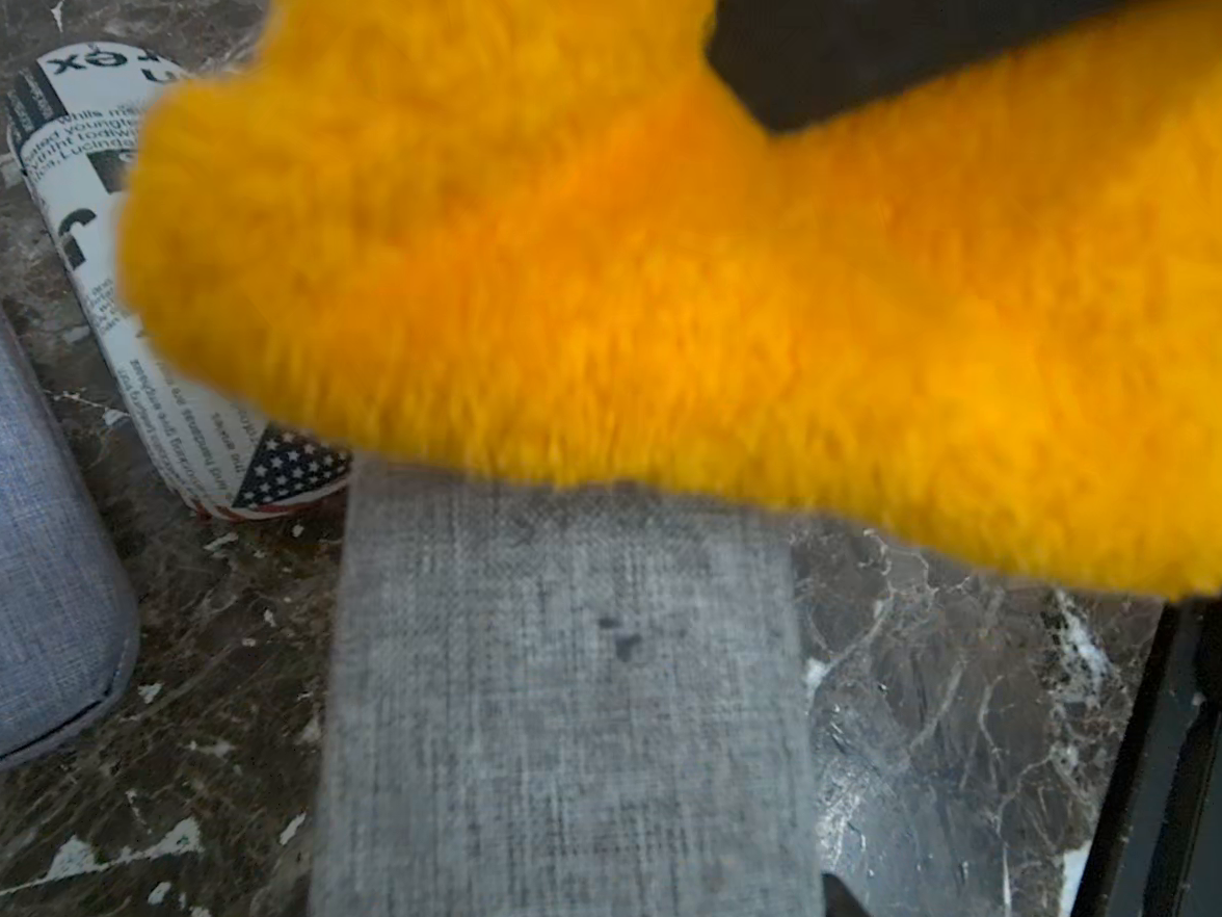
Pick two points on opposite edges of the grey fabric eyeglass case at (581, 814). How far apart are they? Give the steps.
Actual size ~ 5.5 cm
Opposite edges: (317, 801), (813, 826)
Size in pixels = sqrt((813 - 317)**2 + (826 - 801)**2) = 497 px
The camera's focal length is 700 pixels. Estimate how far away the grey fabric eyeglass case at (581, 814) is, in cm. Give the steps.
Distance = focal length * actual size / size in pixels = 700 * 5.5 / 497 = 7.7 cm
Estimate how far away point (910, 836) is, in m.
0.19
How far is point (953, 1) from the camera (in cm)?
6.6
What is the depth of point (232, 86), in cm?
6.0
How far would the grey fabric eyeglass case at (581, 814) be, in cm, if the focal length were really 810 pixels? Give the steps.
Distance = focal length * actual size / size in pixels = 810 * 5.5 / 497 = 9.0 cm
